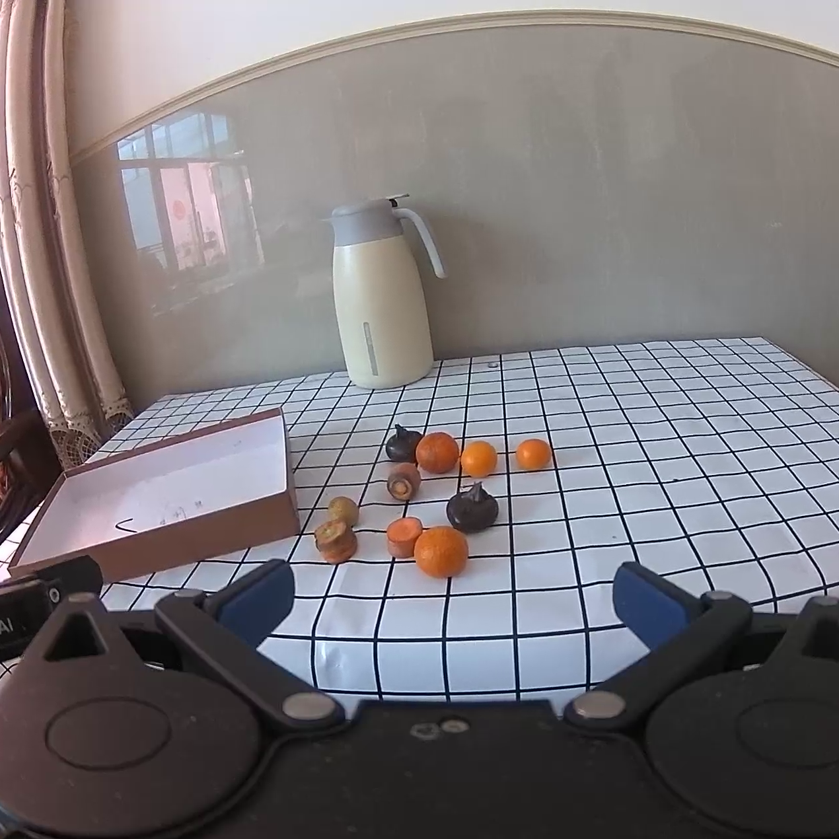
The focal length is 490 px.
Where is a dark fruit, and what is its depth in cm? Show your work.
Position in the image: (469, 511)
Endpoints: (462, 492), (484, 528)
Size in pixels = √((484 − 462)² + (528 − 492)²) = 42 px
Real size ≈ 3.5 cm
Distance from the camera = focal length × real size ÷ size in pixels = 490 × 3.5 ÷ 42 = 40.8 cm
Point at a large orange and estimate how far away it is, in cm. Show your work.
Position in the image: (440, 553)
Endpoints: (413, 551), (468, 551)
Size in pixels = 468 − 413 = 55 px
Real size ≈ 4.0 cm
Distance from the camera = focal length × real size ÷ size in pixels = 490 × 4.0 ÷ 55 = 35.6 cm
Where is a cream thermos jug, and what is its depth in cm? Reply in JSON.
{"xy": [381, 311], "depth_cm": 66.0}
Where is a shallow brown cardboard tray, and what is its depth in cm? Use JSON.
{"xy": [230, 469], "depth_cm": 54.6}
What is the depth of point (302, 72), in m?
0.595
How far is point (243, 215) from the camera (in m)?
0.711
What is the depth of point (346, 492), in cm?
48.6
